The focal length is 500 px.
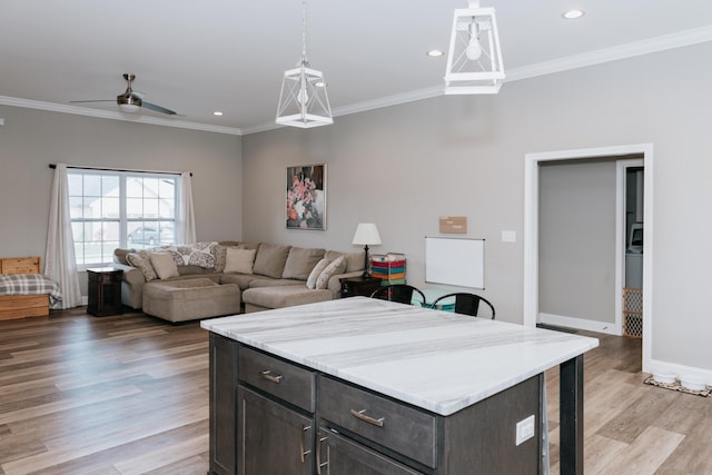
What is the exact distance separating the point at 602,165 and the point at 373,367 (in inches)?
204

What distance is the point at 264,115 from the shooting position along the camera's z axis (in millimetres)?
7480

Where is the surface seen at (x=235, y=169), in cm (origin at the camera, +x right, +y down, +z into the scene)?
(-211, -119, 883)

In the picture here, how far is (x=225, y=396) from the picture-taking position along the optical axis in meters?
2.36

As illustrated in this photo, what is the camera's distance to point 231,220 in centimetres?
884

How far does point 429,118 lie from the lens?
5855mm

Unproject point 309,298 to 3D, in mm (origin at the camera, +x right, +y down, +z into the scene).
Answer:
(-544, 721, 5941)

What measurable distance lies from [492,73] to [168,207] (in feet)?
23.8

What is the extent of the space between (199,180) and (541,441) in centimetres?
741

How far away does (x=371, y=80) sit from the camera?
548 centimetres

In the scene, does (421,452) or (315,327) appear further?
(315,327)

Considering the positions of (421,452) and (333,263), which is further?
(333,263)

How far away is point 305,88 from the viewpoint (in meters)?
2.50

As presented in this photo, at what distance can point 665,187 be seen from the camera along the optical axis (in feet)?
13.7

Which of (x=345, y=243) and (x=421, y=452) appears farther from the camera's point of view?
(x=345, y=243)

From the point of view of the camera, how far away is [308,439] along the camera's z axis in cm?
190

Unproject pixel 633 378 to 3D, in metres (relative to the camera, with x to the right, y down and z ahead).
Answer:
(2.32, 1.18, 4.21)

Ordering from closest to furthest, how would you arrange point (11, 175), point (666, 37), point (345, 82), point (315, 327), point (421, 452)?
point (421, 452) < point (315, 327) < point (666, 37) < point (345, 82) < point (11, 175)

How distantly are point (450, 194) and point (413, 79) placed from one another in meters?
1.31

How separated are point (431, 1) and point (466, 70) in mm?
1722

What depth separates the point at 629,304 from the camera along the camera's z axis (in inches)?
229

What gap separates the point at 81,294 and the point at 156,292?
68.1 inches

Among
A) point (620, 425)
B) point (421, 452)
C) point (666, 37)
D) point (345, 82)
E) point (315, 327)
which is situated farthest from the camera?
point (345, 82)
